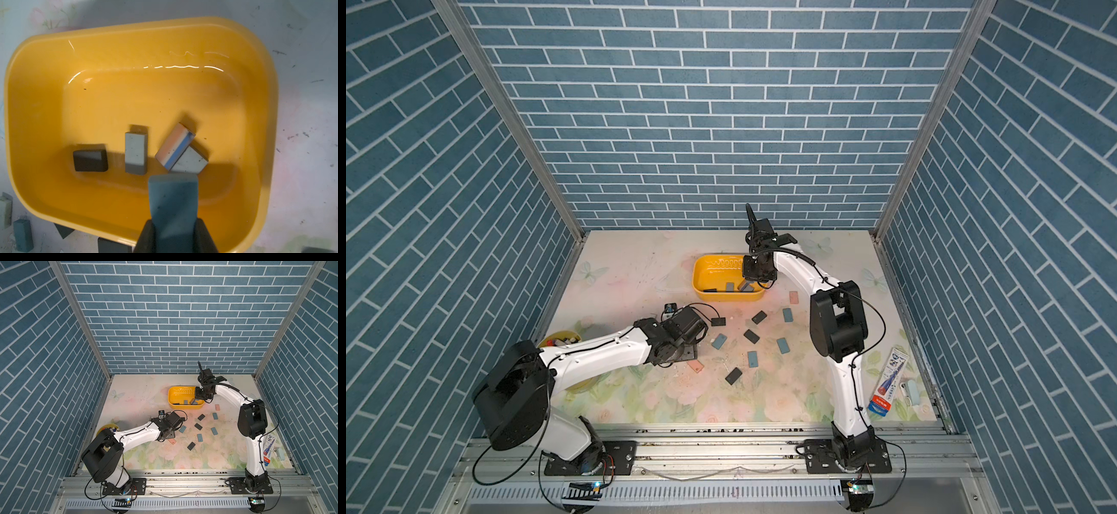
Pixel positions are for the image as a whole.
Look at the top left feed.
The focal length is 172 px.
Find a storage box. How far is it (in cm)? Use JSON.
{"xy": [10, 118], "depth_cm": 17.7}
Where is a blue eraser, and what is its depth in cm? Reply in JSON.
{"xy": [173, 200], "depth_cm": 8.4}
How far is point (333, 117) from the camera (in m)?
0.153
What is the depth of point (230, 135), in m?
0.176
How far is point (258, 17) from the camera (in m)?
0.165
